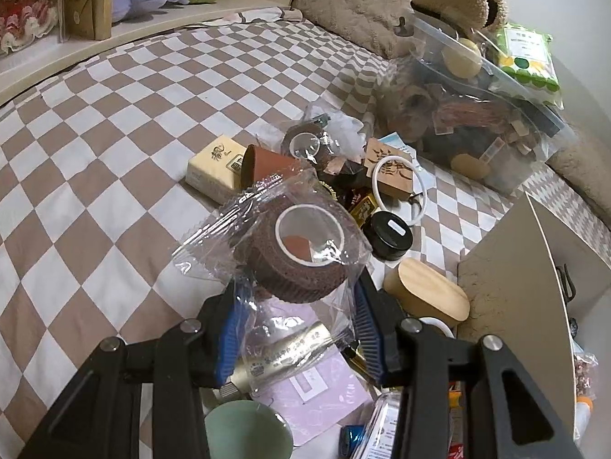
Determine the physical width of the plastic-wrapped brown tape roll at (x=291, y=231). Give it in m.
0.040 m.
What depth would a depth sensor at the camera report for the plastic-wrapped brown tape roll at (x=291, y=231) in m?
0.106 m.
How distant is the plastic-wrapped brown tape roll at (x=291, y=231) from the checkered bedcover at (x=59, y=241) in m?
0.168 m.
